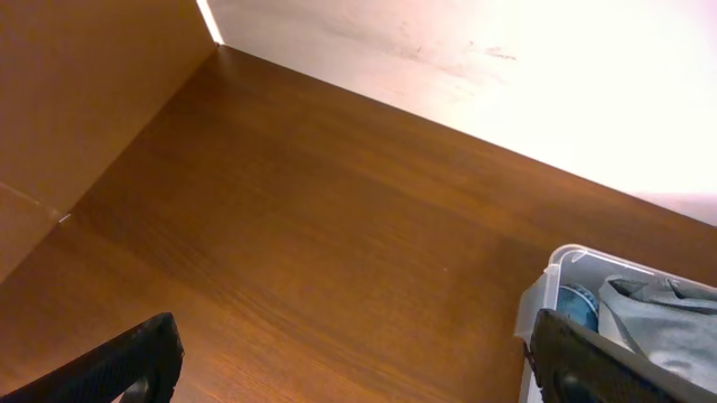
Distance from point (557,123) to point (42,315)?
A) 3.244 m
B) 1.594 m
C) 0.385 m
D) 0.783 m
D) 0.783 m
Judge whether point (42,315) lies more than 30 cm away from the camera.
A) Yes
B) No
A) Yes
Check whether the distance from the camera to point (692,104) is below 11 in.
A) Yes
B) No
B) No
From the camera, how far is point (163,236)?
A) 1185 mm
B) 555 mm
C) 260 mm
B) 555 mm
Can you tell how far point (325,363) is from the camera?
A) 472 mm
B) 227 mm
A) 472 mm
